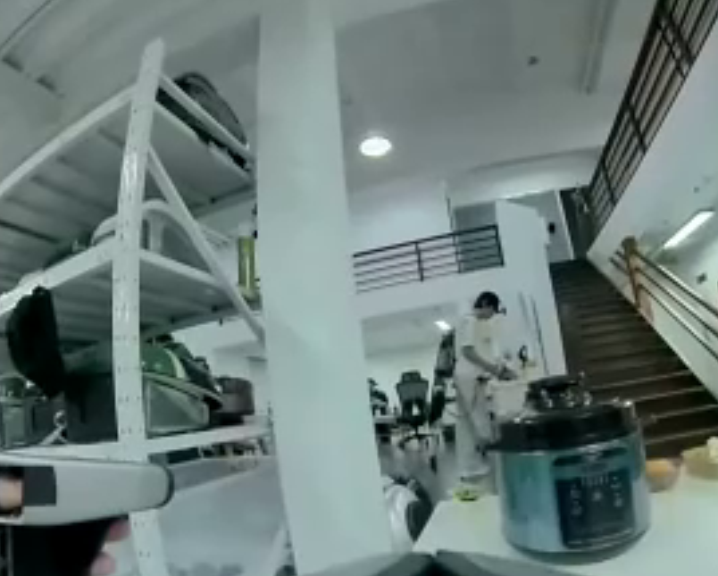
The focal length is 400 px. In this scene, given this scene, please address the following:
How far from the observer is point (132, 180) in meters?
0.87

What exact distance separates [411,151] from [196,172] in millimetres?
6595

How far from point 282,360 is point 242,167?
0.69 m

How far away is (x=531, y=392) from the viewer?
62.8 cm

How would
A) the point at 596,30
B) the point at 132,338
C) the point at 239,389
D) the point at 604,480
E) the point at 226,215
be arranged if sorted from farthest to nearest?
the point at 596,30 → the point at 239,389 → the point at 226,215 → the point at 132,338 → the point at 604,480

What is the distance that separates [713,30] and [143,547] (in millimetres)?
3691

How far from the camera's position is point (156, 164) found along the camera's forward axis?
3.108 feet

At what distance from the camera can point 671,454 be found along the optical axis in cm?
221.9

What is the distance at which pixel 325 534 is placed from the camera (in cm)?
98.6

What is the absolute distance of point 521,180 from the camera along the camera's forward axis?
752.2 centimetres

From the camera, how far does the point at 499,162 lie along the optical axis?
703.0 cm

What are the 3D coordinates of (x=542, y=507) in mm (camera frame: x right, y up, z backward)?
(251, -305, -470)

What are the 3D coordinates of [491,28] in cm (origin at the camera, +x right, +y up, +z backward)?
(173.4, 376.3, -516.9)

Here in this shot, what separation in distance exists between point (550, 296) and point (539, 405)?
7.971 feet

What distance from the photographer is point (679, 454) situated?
2.16 meters

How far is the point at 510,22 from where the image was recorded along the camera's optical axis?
16.589 feet

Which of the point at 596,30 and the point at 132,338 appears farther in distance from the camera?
the point at 596,30

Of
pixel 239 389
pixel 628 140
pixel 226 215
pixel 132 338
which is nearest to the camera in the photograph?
pixel 132 338

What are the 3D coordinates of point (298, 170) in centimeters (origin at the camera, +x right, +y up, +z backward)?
(-19.1, 36.9, -127.8)

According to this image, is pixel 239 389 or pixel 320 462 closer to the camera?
pixel 320 462

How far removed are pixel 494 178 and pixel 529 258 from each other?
5.15 metres

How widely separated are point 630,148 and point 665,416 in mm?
3127

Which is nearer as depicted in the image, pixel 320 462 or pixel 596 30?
pixel 320 462
